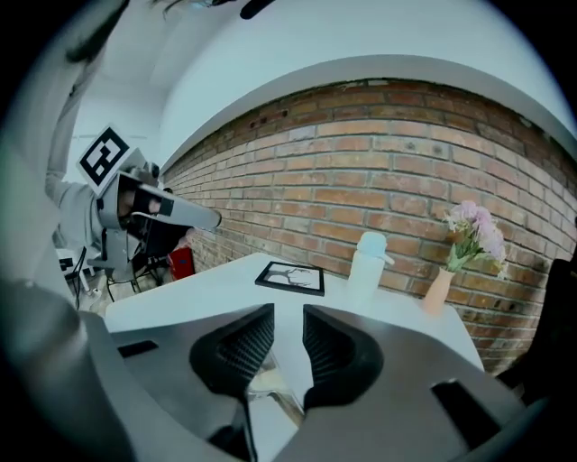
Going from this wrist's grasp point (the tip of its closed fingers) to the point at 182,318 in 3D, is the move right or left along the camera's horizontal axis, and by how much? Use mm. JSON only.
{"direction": "left", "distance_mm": 220}

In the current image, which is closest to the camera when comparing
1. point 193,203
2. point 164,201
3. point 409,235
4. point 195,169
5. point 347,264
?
point 164,201

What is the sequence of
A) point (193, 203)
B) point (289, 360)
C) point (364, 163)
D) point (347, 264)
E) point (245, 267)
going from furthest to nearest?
point (245, 267) → point (347, 264) → point (364, 163) → point (289, 360) → point (193, 203)

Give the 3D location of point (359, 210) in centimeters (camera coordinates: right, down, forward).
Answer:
(21.5, -7.0, 38.3)

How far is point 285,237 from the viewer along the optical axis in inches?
21.56

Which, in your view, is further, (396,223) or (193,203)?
(396,223)

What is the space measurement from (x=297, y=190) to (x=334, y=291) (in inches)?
14.21

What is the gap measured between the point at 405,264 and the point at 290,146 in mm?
563

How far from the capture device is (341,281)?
1.369ft

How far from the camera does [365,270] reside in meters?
0.307

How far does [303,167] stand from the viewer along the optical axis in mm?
459

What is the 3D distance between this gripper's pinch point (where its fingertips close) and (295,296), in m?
0.261

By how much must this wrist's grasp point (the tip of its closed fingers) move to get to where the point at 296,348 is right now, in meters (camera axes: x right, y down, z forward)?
(0.021, 0.150, 0.091)

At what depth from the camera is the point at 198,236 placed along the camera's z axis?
104.6 centimetres

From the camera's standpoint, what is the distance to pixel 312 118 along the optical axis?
1.327 feet

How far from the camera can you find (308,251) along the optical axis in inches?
19.62

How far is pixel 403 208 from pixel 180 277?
1.736m

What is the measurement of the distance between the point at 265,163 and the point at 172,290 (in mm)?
569

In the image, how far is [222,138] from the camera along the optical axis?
2.284 ft

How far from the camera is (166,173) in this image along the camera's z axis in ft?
5.334

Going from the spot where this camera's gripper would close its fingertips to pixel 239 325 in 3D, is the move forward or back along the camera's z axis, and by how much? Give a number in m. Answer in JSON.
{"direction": "back", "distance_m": 0.038}

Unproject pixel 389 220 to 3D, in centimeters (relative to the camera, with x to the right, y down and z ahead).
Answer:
(29.3, -3.8, 33.8)

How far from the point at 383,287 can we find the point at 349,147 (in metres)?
0.456

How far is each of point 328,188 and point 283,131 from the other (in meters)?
0.309

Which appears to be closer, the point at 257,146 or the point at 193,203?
the point at 193,203

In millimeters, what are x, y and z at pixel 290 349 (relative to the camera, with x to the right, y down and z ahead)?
(4, 202, 195)
